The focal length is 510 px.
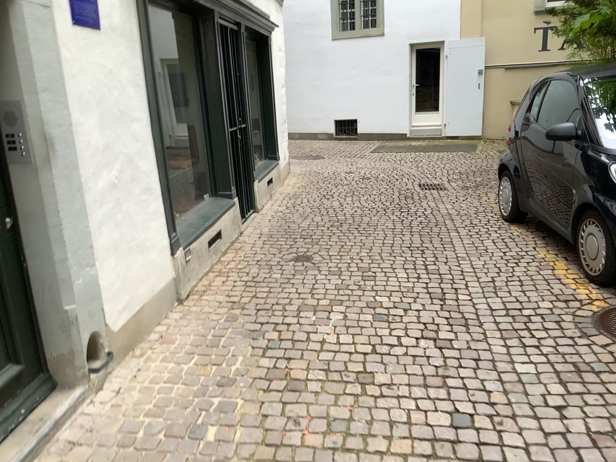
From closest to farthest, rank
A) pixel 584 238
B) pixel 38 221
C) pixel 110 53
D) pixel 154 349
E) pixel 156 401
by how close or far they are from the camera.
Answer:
pixel 38 221 < pixel 156 401 < pixel 110 53 < pixel 154 349 < pixel 584 238

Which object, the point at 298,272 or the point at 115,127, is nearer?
the point at 115,127

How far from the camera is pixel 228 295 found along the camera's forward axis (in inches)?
152

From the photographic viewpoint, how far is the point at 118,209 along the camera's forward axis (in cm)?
290

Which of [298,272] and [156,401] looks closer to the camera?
[156,401]

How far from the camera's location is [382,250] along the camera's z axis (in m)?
4.86

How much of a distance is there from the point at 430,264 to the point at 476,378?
1814 millimetres

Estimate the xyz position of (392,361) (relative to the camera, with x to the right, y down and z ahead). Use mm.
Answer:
(504, 731, 2881)

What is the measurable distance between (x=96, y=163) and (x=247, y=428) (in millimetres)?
1556

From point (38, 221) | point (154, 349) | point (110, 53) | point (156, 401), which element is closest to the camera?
point (38, 221)

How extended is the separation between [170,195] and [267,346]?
1.41 metres

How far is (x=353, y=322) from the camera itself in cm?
338

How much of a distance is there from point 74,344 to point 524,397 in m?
2.23

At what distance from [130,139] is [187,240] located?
113 centimetres

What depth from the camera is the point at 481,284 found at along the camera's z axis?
3.93m

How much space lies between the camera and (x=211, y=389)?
8.75ft

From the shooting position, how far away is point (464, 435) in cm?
225

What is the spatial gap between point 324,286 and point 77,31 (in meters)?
2.43

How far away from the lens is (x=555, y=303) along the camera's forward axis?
351 centimetres

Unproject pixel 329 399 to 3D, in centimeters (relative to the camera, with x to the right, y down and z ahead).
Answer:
(13, 84, 255)

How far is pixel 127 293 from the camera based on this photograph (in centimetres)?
296

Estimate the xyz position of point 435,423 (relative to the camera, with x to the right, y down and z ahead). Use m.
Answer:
(0.61, 0.88, 2.34)
